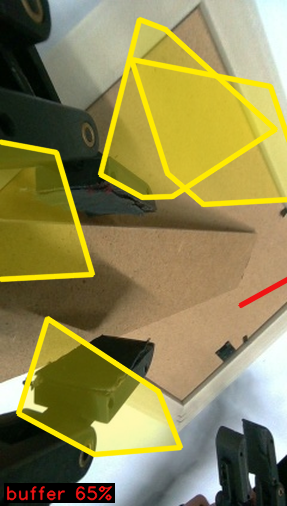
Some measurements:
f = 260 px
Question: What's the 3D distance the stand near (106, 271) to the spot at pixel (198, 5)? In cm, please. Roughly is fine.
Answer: 12 centimetres

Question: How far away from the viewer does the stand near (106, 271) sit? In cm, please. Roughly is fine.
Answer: 9 centimetres

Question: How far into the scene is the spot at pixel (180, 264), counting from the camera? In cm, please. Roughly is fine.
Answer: 11 centimetres

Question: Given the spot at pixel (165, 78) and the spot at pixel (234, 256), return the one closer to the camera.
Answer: the spot at pixel (165, 78)

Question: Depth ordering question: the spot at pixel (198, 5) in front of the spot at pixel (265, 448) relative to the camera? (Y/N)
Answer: Y

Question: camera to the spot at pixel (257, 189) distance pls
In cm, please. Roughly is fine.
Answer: 16 centimetres

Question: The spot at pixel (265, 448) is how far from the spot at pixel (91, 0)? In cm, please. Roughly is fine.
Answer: 30 centimetres

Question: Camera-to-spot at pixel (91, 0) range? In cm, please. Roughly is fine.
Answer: 11 centimetres

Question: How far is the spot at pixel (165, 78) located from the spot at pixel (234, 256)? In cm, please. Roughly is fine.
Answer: 11 centimetres

